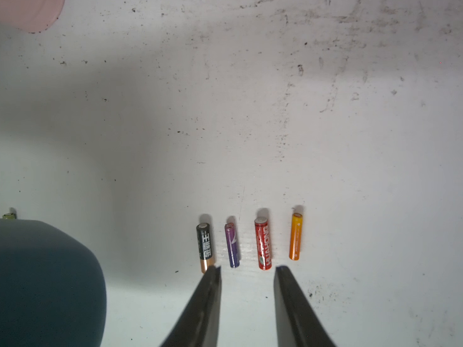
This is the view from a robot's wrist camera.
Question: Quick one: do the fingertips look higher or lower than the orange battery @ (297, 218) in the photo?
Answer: In the photo, the fingertips appear lower than the orange battery @ (297, 218).

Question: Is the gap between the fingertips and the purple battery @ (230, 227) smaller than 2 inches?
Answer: No.

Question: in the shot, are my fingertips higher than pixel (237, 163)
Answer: No.

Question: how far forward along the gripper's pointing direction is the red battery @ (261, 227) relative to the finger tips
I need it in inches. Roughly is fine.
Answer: In the pointing direction, the distance still to close between the jaws and the red battery @ (261, 227) is 4 inches.

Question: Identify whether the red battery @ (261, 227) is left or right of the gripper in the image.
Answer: In the photo, the red battery @ (261, 227) is found to the right of the gripper.

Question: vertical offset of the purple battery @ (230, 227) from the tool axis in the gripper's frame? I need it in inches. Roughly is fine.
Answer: For the arm to point straight at the purple battery @ (230, 227), its up/down shift in gripper coordinates is 3 inches down.

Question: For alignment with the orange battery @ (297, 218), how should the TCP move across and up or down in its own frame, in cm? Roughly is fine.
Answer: To center the orange battery @ (297, 218) on the tool axis, the gripper moves 5 centimetres right and 5 centimetres down.

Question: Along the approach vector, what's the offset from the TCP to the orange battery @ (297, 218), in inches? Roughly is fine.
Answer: The fingertips would come level with the orange battery @ (297, 218) after a forward move of 4 inches.

